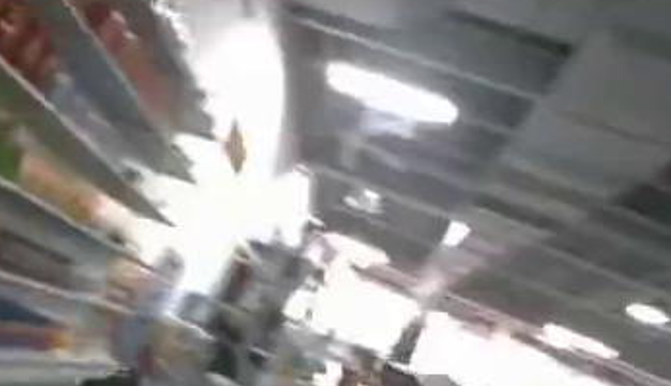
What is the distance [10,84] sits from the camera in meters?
2.00

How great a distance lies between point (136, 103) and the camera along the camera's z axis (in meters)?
2.91

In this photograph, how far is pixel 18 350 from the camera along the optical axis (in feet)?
9.84

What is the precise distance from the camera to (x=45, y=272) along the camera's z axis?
3.03 metres

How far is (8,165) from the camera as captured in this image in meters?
2.24
